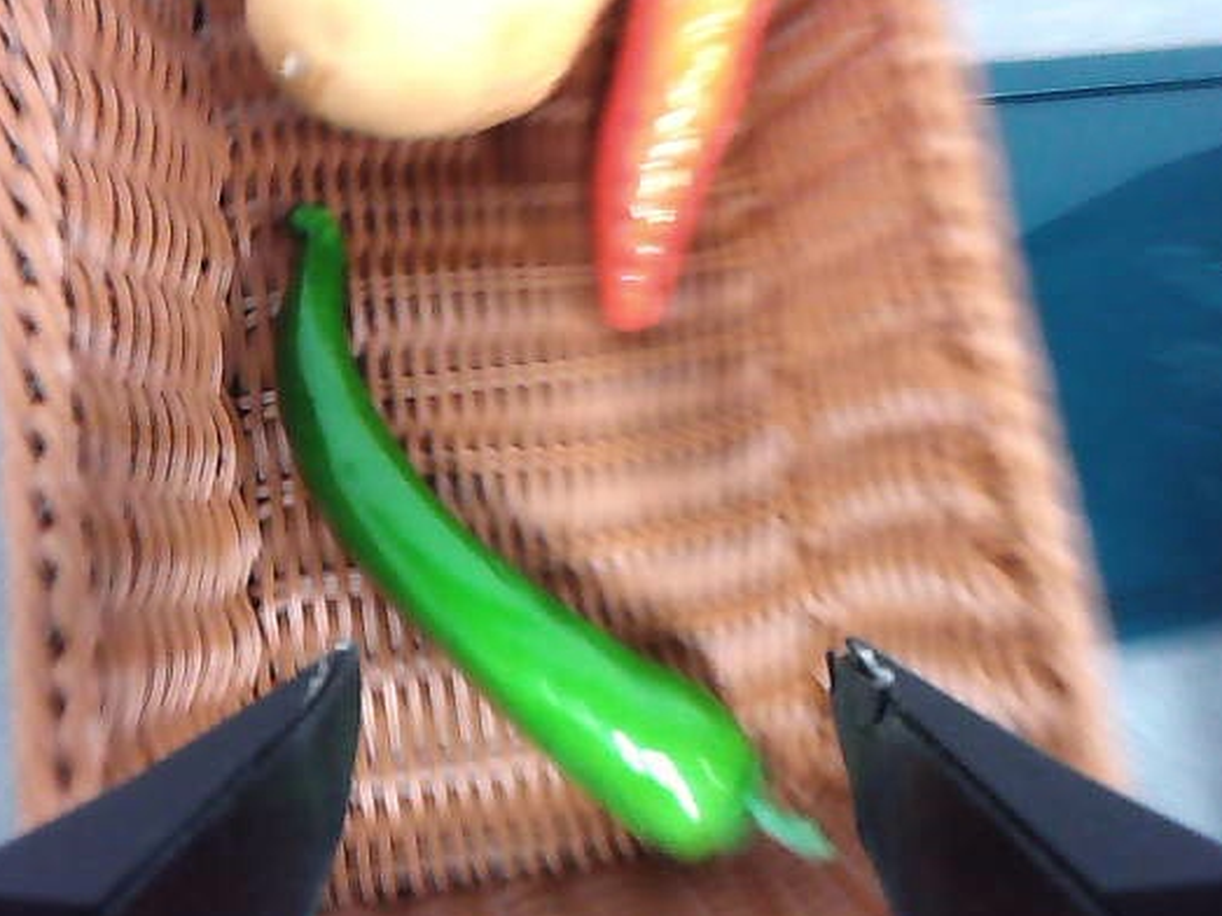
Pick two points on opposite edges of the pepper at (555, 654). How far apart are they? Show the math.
Actual span ≈ 15.2 cm
Edge pixels: (283, 314), (715, 853)
Span in the image = √((715 − 283)² + (853 − 314)²) = 691 px
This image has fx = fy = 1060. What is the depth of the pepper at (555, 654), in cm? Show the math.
Depth = focal length × actual span ÷ span in the image = 1060 × 15.2 ÷ 691 = 23.3 cm
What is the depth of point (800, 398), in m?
0.272
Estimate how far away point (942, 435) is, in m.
0.234
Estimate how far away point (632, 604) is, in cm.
26.0
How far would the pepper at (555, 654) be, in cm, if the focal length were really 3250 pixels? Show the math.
Depth = focal length × actual span ÷ span in the image = 3250 × 15.2 ÷ 691 = 71.5 cm
